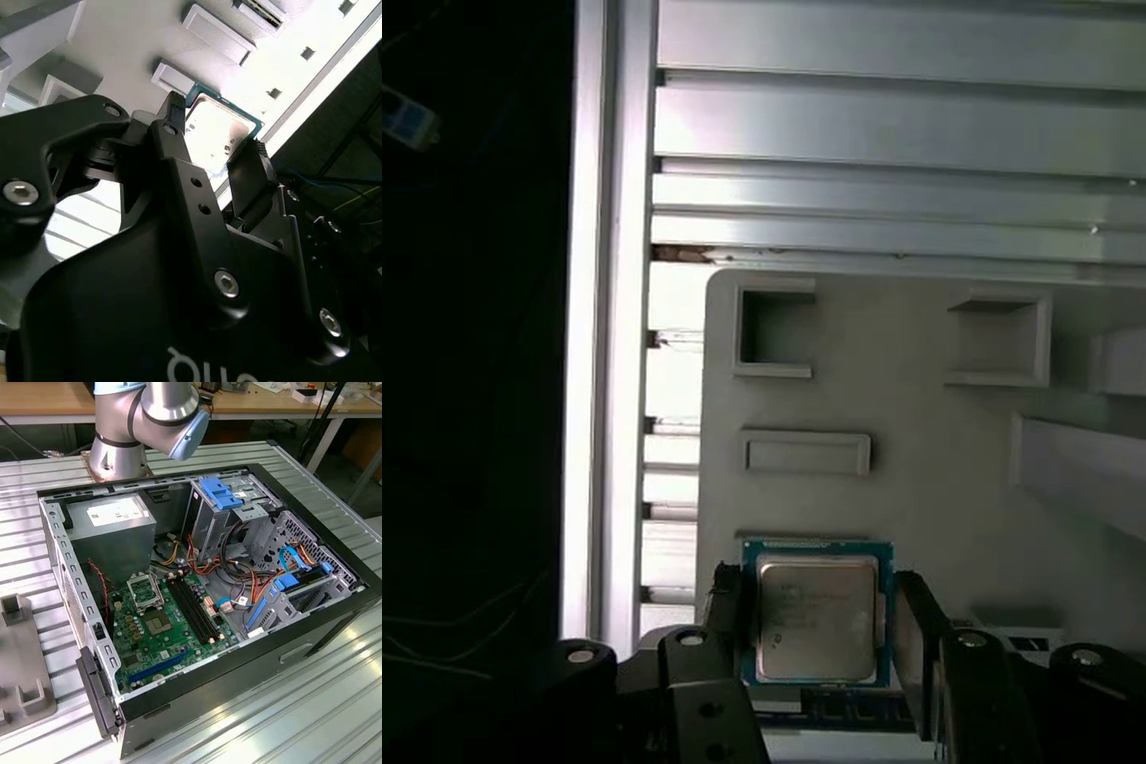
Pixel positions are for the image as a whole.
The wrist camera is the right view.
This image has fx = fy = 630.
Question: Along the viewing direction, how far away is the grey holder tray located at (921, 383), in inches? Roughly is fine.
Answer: 11 in.

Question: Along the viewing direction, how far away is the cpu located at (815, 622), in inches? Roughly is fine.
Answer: 6 in.

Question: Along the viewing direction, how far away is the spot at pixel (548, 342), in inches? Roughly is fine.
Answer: 45 in.

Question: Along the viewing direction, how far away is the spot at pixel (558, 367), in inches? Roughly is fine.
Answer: 45 in.

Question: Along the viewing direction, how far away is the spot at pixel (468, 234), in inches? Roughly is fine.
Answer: 44 in.

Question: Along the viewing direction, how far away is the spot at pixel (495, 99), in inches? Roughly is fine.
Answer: 44 in.

